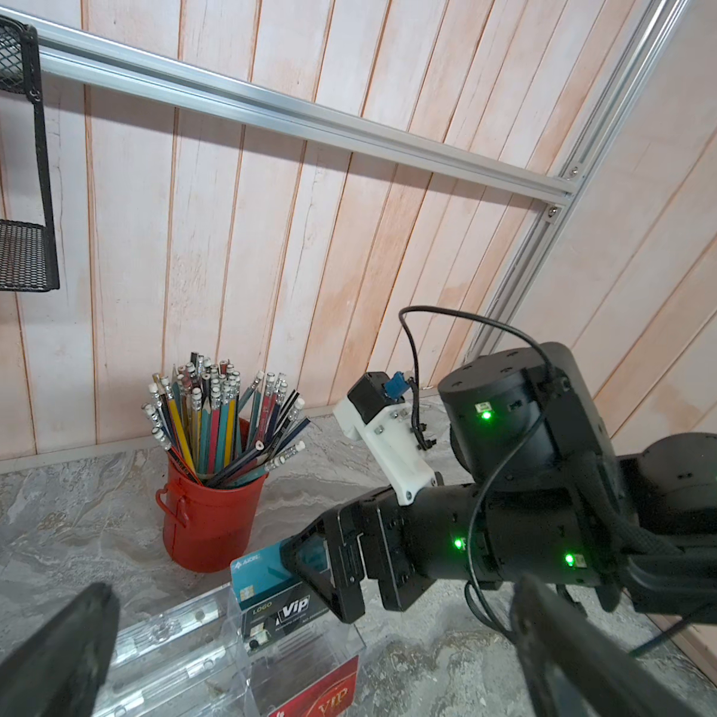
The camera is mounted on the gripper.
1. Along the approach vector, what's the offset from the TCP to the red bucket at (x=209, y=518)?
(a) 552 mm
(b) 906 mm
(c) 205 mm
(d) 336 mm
c
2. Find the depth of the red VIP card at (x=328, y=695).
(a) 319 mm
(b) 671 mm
a
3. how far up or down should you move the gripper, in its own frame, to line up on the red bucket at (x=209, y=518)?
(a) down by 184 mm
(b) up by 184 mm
a
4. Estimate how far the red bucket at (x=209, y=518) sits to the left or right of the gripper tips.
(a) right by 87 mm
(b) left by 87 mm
b
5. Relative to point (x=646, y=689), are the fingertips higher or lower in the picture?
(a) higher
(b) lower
a
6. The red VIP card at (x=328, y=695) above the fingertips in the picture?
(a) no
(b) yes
a
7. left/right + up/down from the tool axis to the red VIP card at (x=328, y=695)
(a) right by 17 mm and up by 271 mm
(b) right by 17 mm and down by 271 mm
b
